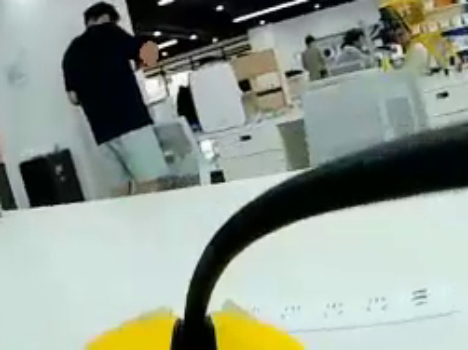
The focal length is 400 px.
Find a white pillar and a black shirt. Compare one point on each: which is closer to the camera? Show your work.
White pillar: at (28, 12), depth ≈ 285.9 cm
Black shirt: at (99, 73), depth ≈ 236.8 cm
Comparison: 236.8 < 285.9
Closer to the camera: black shirt
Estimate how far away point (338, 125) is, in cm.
133.4
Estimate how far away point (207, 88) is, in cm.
245.6
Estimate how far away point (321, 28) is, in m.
5.02
